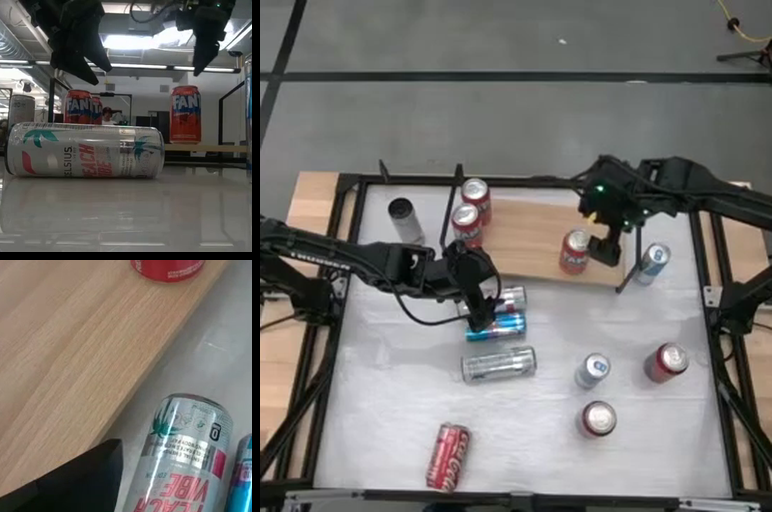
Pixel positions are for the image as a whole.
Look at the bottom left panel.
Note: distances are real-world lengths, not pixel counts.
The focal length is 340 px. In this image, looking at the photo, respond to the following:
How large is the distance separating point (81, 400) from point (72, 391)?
0.034 ft

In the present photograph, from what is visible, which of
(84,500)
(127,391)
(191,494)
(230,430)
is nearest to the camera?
(84,500)

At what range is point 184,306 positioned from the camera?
266mm

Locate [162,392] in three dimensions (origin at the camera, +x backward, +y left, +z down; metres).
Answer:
(-0.291, -0.032, 0.005)

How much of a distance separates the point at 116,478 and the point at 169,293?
204 mm

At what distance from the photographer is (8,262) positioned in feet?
1.015

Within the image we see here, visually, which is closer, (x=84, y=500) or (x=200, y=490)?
(x=84, y=500)

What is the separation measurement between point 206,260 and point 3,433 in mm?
212

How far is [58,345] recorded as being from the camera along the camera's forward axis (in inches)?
10.55

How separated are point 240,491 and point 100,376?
12.6 centimetres

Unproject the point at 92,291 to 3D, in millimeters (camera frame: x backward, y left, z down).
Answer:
(-286, 25, -77)

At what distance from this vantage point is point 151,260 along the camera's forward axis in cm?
25.0

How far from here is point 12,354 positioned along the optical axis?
0.884ft

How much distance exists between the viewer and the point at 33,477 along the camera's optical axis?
22.4 cm

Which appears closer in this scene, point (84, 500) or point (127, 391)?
point (84, 500)

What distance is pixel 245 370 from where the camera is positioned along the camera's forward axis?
29.1 centimetres

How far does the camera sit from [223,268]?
28.4 centimetres

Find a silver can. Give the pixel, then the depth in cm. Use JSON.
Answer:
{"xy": [172, 484], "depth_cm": 19.9}
